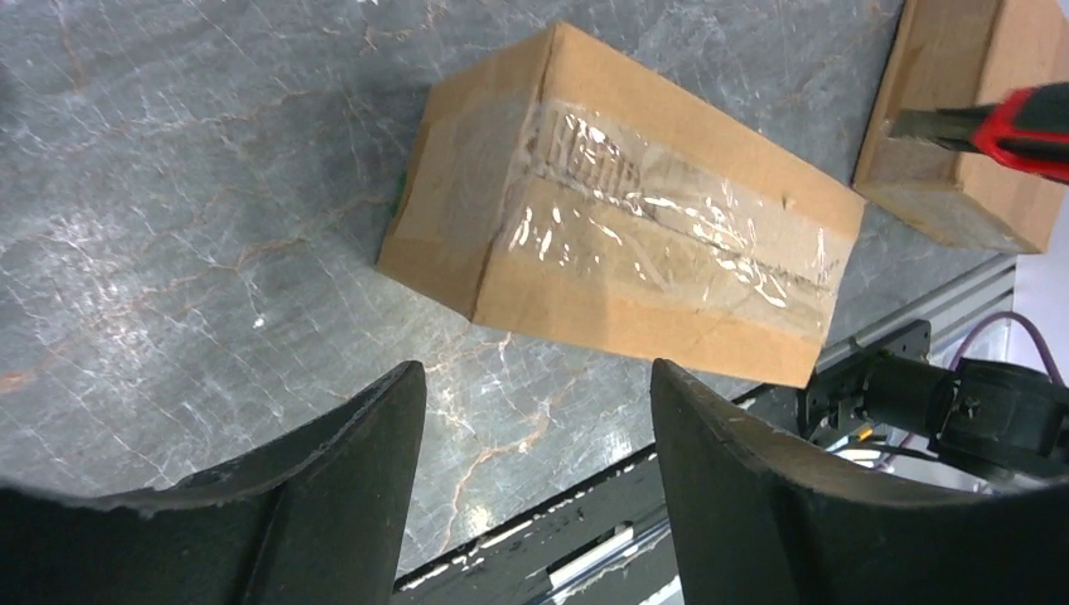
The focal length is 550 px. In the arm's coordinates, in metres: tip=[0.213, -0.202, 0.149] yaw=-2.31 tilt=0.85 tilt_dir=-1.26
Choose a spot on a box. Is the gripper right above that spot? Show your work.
Box: pixel (614, 226)
Going straight down, the gripper lands at: (394, 300)
Offset right in the image ≈ 0.041 m
Offset up in the image ≈ 0.038 m
Image right, in the arm's axes = (cos(yaw), sin(yaw)) = (cos(-2.31), sin(-2.31)) = (-0.674, -0.739)
Image up, in the arm's axes = (-sin(yaw), cos(yaw)) = (0.739, -0.674)
Move = offset right * image right + offset up * image up = 0.041 * (-0.674, -0.739) + 0.038 * (0.739, -0.674) = (0.000, -0.056) m
Goal = tip + move = (0.213, -0.202) + (0.000, -0.056) = (0.213, -0.258) m
Distance to move = sqrt(0.000^2 + (-0.056)^2) = 0.056 m
Lined up (within 0.02 m)? 0.056 >= 0.02, so no
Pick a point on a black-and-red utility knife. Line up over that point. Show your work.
Black-and-red utility knife: pixel (1015, 131)
Going straight down, the gripper lands at: (394, 300)
Offset right in the image ≈ 0.113 m
Offset up in the image ≈ 0.063 m
Image right, in the arm's axes = (cos(yaw), sin(yaw)) = (cos(-2.31), sin(-2.31)) = (-0.674, -0.739)
Image up, in the arm's axes = (-sin(yaw), cos(yaw)) = (0.739, -0.674)
Move = offset right * image right + offset up * image up = 0.113 * (-0.674, -0.739) + 0.063 * (0.739, -0.674) = (-0.030, -0.126) m
Goal = tip + move = (0.213, -0.202) + (-0.030, -0.126) = (0.183, -0.328) m
Distance to move = sqrt((-0.030)^2 + (-0.126)^2) = 0.130 m
Lined up already (within 0.02 m)? 0.130 >= 0.02, so no
